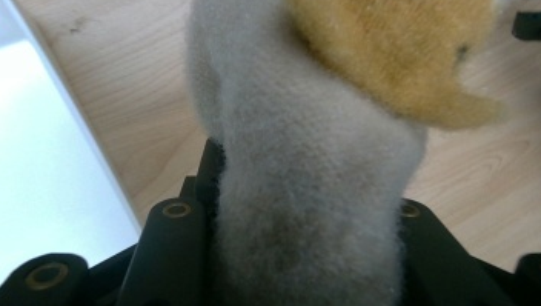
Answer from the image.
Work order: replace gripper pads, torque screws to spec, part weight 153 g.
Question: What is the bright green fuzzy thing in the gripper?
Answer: It's grey and golden-tan, not green.

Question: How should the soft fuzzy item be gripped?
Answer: Squeeze it gently but firmly enough that the soft fabric doesn't slip.

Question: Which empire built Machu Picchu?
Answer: The Inca Empire

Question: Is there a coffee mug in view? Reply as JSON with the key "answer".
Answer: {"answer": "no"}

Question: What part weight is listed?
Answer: 153 g

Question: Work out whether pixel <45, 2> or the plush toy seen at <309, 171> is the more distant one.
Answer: Pixel <45, 2>.

